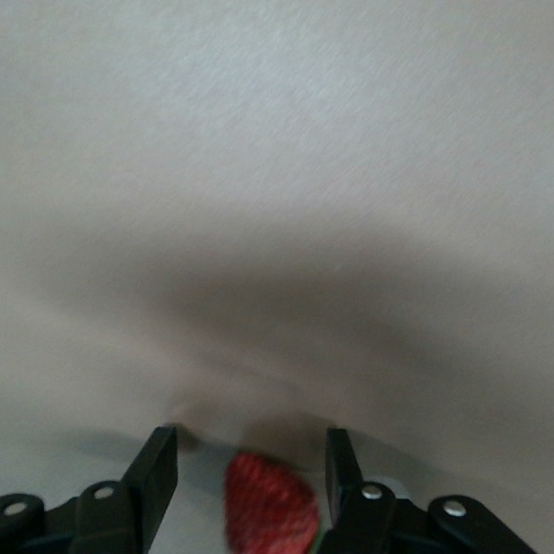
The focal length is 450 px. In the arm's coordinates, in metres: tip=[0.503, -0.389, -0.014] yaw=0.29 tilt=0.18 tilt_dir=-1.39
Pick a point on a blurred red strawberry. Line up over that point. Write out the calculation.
Blurred red strawberry: pixel (269, 509)
Spot straight below the gripper: (250, 451)
Gap right in the picture ≈ 0.008 m
Gap up in the picture ≈ -0.004 m
Picture right, in the arm's axes = (cos(yaw), sin(yaw)) = (cos(0.29), sin(0.29)) = (0.958, 0.286)
Picture up, in the arm's axes = (-sin(yaw), cos(yaw)) = (-0.286, 0.958)
Move = gap right × picture right + gap up × picture up = 0.008 × (0.958, 0.286) + (-0.004) × (-0.286, 0.958) = (0.009, -0.002) m
Goal = tip + move = (0.503, -0.389) + (0.009, -0.002) = (0.512, -0.391) m
Length of the move = √(0.009² + (-0.002)²) = 0.009 m
Lined up before the move (within 0.02 m)? 0.009 < 0.02, so yes
